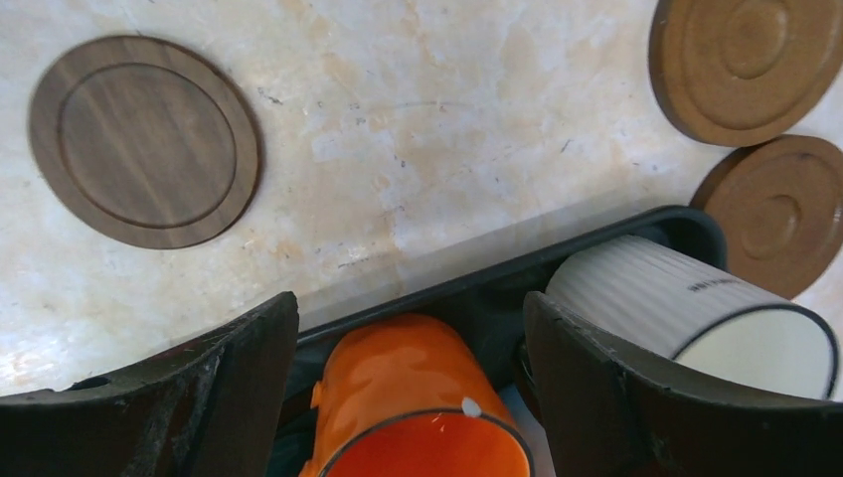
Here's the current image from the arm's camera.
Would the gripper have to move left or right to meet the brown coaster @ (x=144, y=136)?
left
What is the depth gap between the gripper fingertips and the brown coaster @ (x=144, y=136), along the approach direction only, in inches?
2.8 inches
